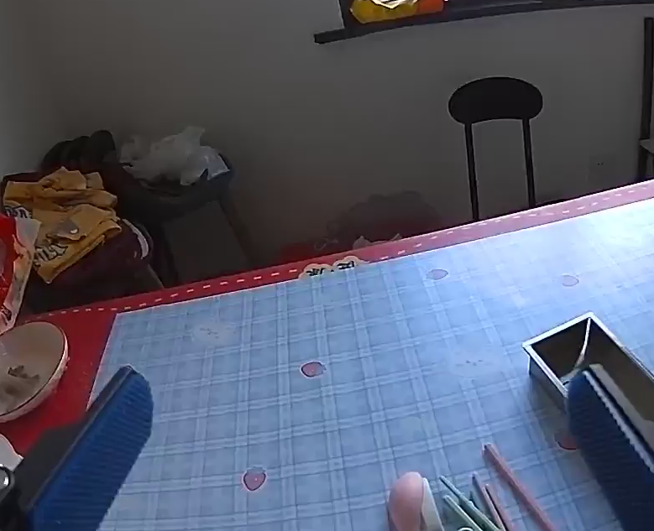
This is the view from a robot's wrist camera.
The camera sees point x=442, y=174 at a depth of 1.512 meters.
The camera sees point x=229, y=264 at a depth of 1.560 meters.
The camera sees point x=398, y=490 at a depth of 0.446 meters.
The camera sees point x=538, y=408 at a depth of 0.500 meters.
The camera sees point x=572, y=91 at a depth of 1.402 meters.
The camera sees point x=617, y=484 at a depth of 0.081 meters.
